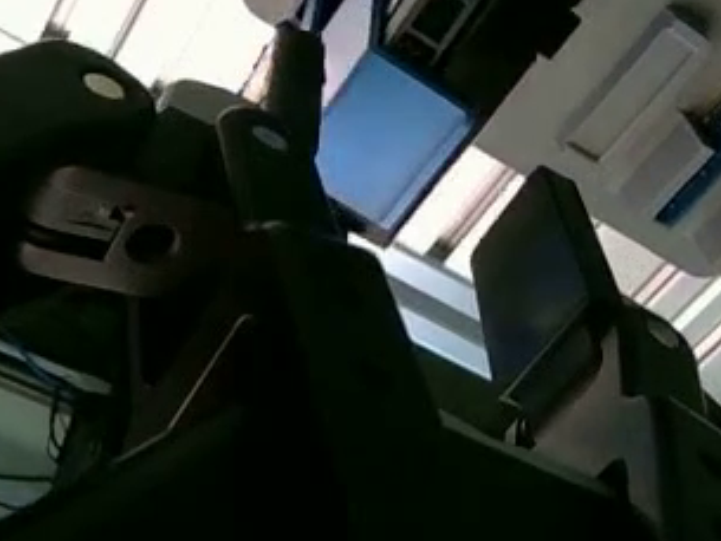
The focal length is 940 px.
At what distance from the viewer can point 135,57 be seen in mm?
315

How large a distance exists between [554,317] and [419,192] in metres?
0.040

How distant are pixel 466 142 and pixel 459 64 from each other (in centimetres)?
1.3

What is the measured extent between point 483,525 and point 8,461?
1.440m

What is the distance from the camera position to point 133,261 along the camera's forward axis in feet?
0.339

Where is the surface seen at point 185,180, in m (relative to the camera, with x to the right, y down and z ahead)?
(-0.021, -0.011, 0.111)

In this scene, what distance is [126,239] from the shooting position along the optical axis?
0.102m

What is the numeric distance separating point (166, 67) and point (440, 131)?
0.187m

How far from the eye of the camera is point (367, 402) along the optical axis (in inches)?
3.15

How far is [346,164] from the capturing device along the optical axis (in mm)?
159

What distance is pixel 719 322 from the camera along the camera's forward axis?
0.378 metres

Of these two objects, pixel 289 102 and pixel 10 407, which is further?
pixel 10 407

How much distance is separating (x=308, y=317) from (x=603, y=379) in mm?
46

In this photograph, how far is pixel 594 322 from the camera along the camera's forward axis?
12.4 centimetres

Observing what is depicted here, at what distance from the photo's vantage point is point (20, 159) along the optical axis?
0.306ft

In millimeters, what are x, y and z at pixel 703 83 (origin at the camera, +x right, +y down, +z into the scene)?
(114, -62, 310)

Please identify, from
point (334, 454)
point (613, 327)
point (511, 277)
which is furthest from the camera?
point (511, 277)

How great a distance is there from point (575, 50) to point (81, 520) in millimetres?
266

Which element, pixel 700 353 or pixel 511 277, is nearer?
pixel 511 277

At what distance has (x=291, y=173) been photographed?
0.110m

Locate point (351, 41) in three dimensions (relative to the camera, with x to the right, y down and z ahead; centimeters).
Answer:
(-0.2, -4.1, 16.5)

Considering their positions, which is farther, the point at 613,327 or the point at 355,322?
the point at 613,327

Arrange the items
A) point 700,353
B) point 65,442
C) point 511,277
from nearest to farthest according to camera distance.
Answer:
point 511,277 < point 700,353 < point 65,442
